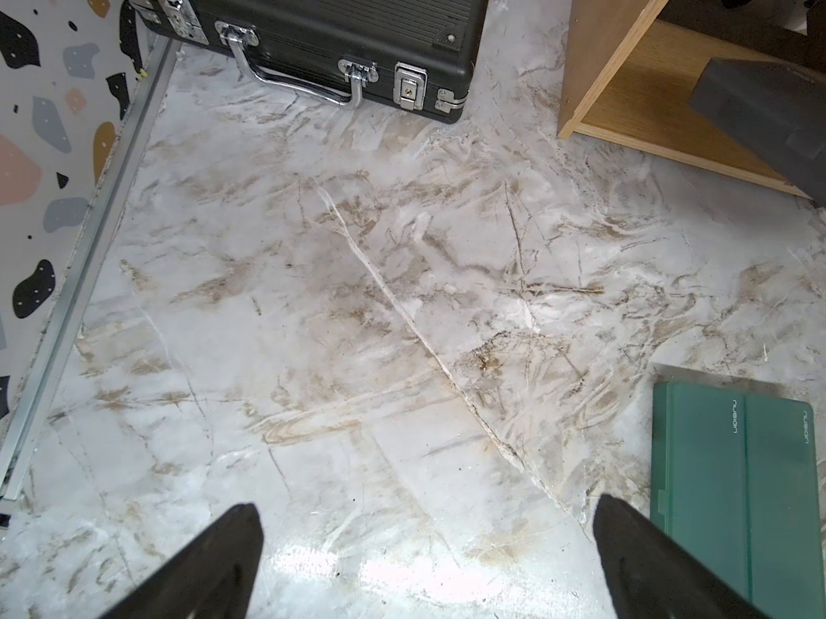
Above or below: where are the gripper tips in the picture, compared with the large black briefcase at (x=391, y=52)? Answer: Below
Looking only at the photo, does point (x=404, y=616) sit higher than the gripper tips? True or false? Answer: False
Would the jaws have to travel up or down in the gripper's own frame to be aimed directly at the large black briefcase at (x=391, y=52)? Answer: Up
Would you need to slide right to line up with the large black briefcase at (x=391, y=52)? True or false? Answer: False
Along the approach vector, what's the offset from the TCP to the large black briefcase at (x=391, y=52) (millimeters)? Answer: Roughly 279 mm
